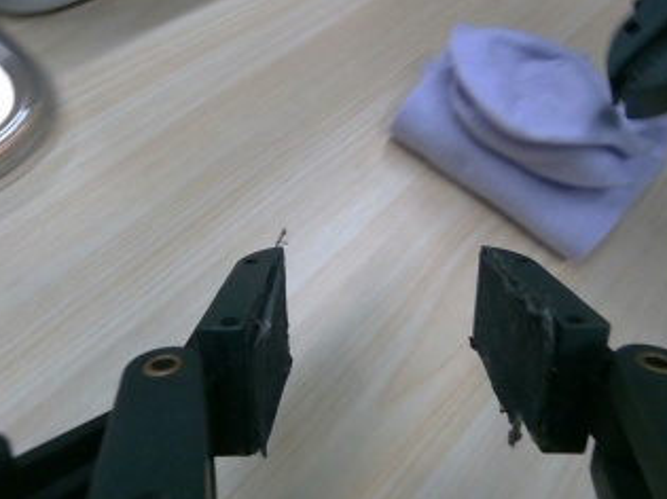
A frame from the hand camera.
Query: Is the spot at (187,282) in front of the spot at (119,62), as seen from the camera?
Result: yes
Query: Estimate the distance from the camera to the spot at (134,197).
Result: The distance from the camera to the spot at (134,197) is 6 inches.
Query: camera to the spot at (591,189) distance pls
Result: Measured from the camera, the spot at (591,189) is 6 inches away.
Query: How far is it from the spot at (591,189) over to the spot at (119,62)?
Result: Taking depth into account, the spot at (591,189) and the spot at (119,62) are 7 inches apart.
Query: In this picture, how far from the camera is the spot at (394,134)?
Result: The spot at (394,134) is at a depth of 7 inches.
